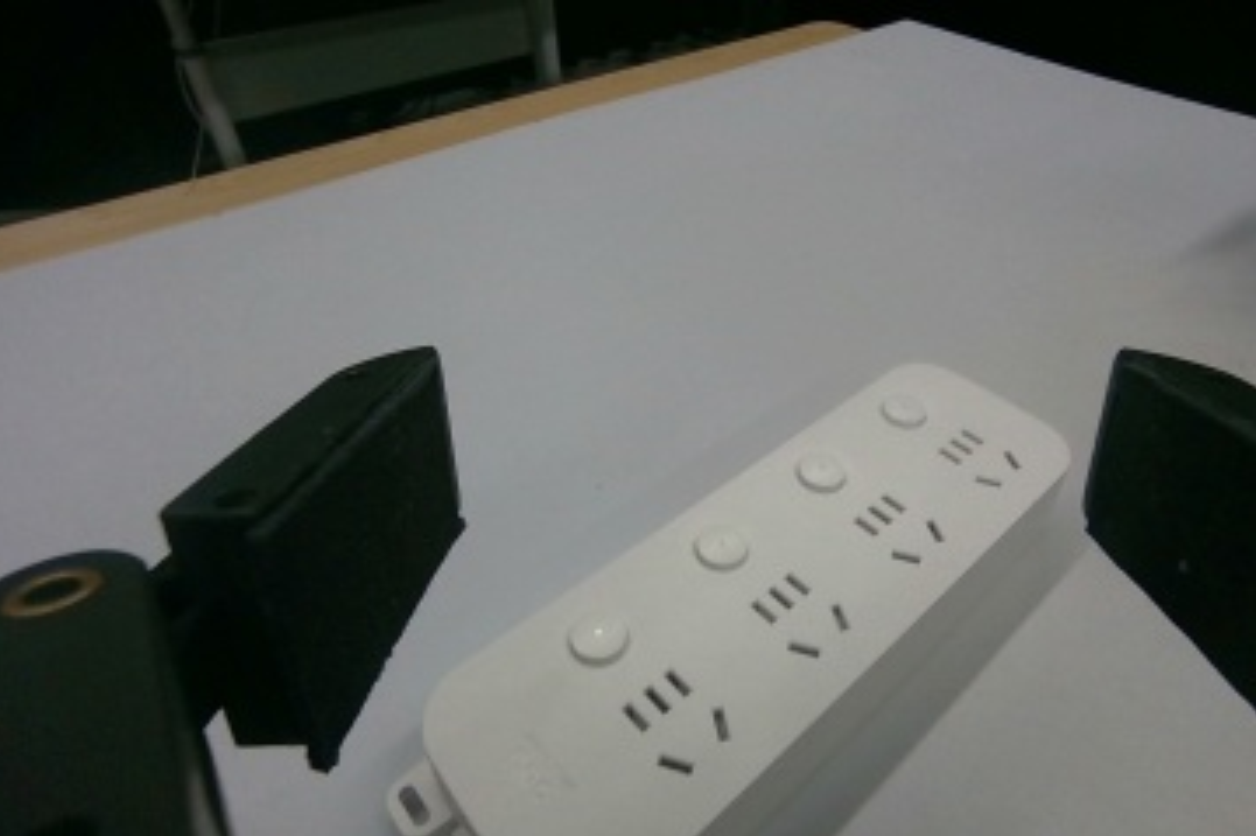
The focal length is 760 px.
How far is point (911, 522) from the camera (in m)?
0.22
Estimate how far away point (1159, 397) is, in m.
0.09
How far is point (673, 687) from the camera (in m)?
0.18
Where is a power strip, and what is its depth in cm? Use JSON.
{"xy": [648, 715], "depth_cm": 17.4}
